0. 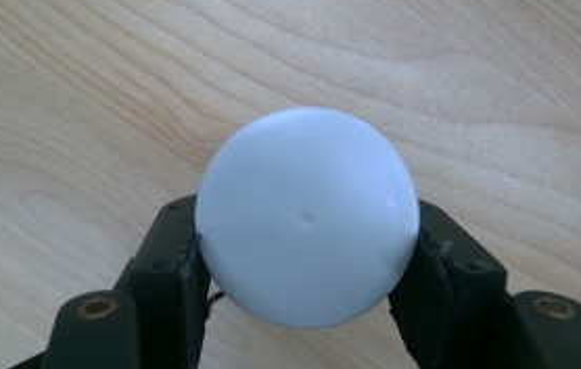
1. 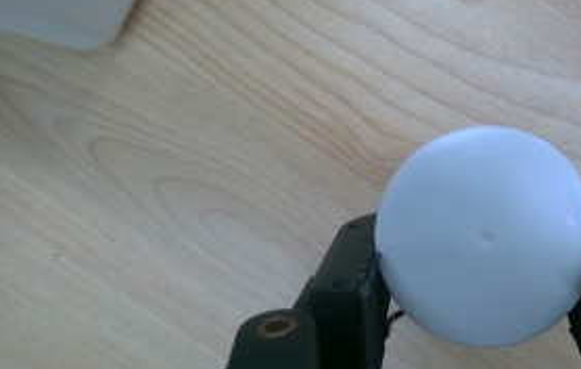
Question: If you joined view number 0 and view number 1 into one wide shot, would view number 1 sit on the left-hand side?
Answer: Yes.

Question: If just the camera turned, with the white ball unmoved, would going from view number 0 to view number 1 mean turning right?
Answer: No.

